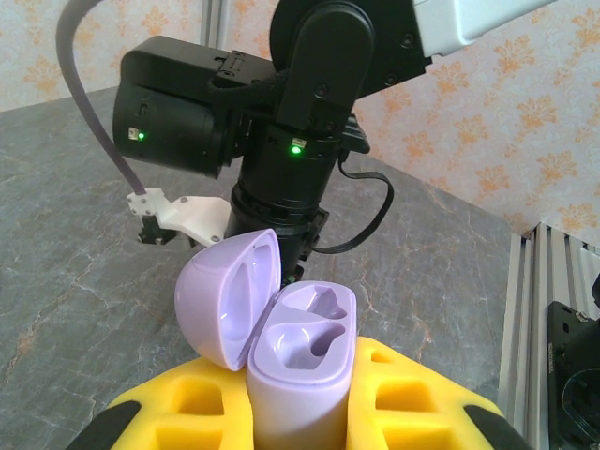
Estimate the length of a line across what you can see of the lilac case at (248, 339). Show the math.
Actual span ≈ 3.3 cm
Edges: (187, 339), (355, 339)
Span in the image = 355 − 187 = 168 px
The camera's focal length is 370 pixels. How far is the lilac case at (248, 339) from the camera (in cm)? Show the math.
Depth = focal length × actual span / span in the image = 370 × 3.3 / 168 = 7.3 cm
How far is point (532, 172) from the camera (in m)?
0.606
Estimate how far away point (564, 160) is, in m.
0.577
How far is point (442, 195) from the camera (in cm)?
62.5
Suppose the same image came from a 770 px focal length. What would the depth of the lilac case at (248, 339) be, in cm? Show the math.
Depth = focal length × actual span / span in the image = 770 × 3.3 / 168 = 15.1 cm
